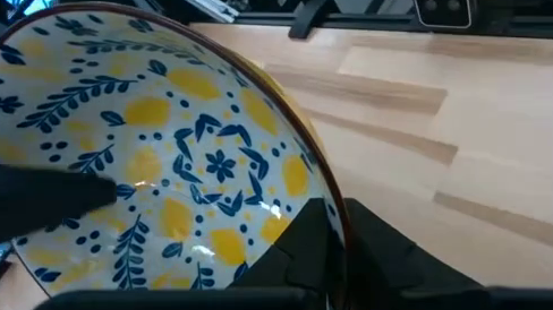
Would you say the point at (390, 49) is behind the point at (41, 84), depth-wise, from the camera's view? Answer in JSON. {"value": true}
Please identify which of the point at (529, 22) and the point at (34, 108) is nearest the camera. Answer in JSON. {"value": "point at (34, 108)"}
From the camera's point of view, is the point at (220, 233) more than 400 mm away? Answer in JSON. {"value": false}
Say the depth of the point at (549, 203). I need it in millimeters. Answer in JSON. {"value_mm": 199}
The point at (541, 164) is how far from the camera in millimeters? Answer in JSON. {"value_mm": 211}
